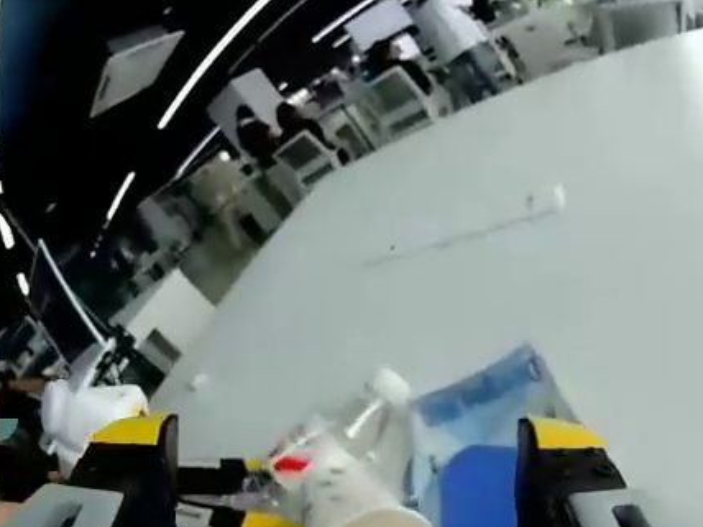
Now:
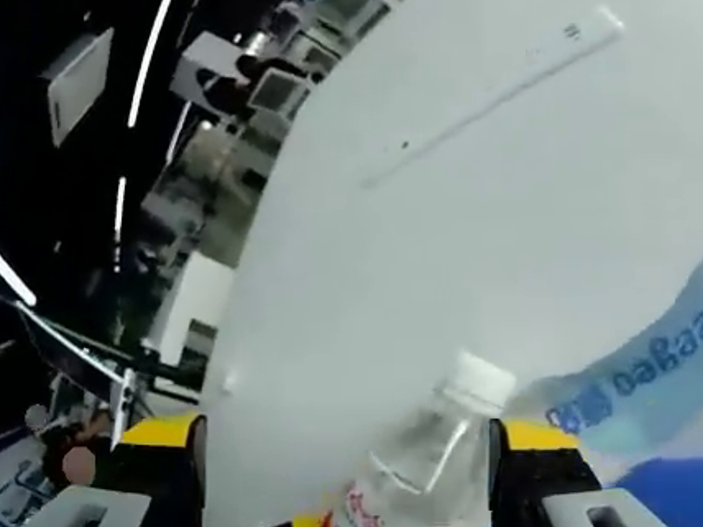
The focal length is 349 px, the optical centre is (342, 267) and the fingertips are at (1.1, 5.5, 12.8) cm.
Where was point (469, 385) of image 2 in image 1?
[384, 385]
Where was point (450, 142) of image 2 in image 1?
[422, 255]
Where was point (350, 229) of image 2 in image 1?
[334, 294]
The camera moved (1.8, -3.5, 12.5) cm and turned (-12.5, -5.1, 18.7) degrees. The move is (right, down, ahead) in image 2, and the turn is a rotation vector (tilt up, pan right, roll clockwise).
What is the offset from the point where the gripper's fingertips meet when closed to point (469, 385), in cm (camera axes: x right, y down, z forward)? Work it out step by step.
In image 1: (384, 385)
Lens distortion: large, but it mostly cancels out here
Without the rotation = (384, 385) rotated by (12.5, 5.1, -18.7) degrees = (436, 284)
Parallax in y = 284 - 385 = -101 px
Pixels from centre = 284 - 267 = 17 px
Depth = (focal length * move down - pixels from centre * move ahead) / parallax = (349 * (-3.5) - 17 * 12.5) / (-101) = (-1221.5 - 212.5) / (-101) = -1434 / (-101) = 14.2 cm
Right of the camera ~ 5.7 cm
Down from the camera ~ 5.3 cm
Offset = (right, down, depth) - fingertips = (5.7, 5.3, 14.2) - (1.1, 5.5, 12.8) = (4.6, -0.2, 1.4) cm
Between the fingers? maybe
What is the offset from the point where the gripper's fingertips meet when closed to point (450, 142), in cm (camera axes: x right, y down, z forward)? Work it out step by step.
In image 1: (422, 255)
Lens distortion: too large to triangulate
Depth by eye ~ 27.6 cm
Right of the camera ~ 9.4 cm
Down from the camera ~ -10.8 cm
Offset = (right, down, depth) - fingertips = (9.4, -10.8, 27.6) - (1.1, 5.5, 12.8) = (8.3, -16.3, 14.8) cm
Between the fingers? no
